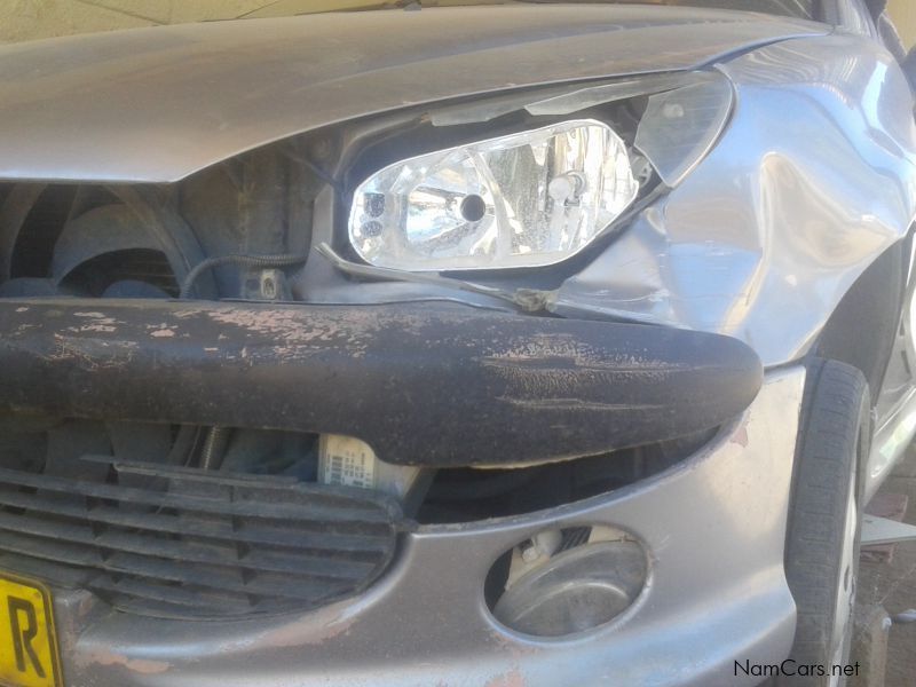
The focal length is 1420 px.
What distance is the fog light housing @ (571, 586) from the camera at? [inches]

60 inches

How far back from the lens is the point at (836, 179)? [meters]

1.69 meters

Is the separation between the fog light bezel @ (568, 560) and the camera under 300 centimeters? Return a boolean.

True

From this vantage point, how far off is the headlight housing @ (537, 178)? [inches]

64 inches

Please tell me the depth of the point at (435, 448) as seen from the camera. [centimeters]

147 centimeters

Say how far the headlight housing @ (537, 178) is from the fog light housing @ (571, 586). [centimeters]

46 centimeters

